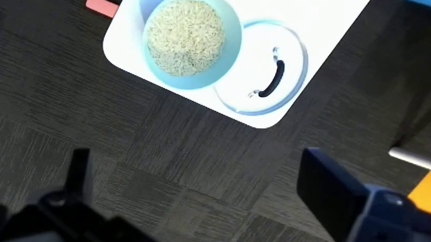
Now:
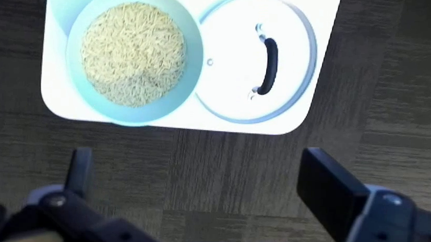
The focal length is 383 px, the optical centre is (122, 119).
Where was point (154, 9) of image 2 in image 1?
[213, 11]
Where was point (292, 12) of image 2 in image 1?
[299, 46]
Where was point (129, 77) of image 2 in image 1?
[175, 53]
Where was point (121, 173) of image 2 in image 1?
[94, 121]
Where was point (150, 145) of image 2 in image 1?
[127, 105]
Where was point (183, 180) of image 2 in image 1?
[144, 142]
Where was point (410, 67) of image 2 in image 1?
[346, 111]
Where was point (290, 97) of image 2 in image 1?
[273, 104]
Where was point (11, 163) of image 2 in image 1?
[2, 80]
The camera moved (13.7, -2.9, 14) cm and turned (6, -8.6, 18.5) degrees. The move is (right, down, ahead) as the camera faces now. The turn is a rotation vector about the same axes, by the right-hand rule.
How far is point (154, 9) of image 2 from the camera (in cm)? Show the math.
Match in image 1: (213, 11)
Lens distortion: small
Corrected for the turn = (213, 11) rotated by (-6, 8.6, -18.5) degrees = (238, 17)
Disparity in x = 238 - 154 = 84 px
Pixels from centre = 238 - 122 = 116 px
Depth = (focal length * move right - pixels from centre * move ahead) / disparity = (383 * 13.7 - 116 * 14) / 84 = (5247.1 - 1624) / 84 = 3623.1 / 84 = 43.1 cm
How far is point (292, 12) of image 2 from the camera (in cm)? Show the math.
Match in image 1: (299, 46)
Lens distortion: small
Corrected for the turn = (299, 46) rotated by (-6, 8.6, -18.5) degrees = (339, 18)
Disparity in x = 339 - 292 = 47 px
Pixels from centre = 339 - 122 = 217 px
Depth = (focal length * move right - pixels from centre * move ahead) / disparity = (383 * 13.7 - 217 * 14) / 47 = (5247.1 - 3038) / 47 = 2209.1 / 47 = 47.0 cm
